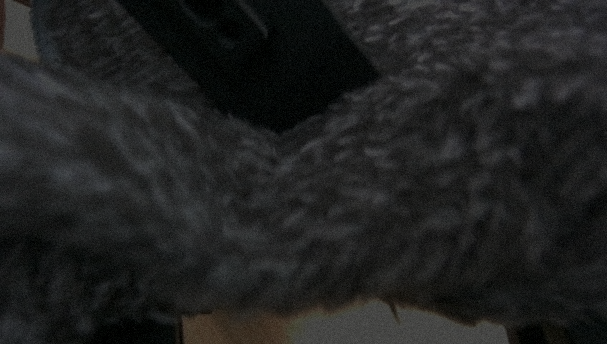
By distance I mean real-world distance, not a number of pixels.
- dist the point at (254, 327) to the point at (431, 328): 4 inches.
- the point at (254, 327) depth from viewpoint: 6 inches.
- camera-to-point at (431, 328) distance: 7 inches.
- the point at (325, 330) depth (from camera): 6 inches.
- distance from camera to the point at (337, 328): 6 inches.
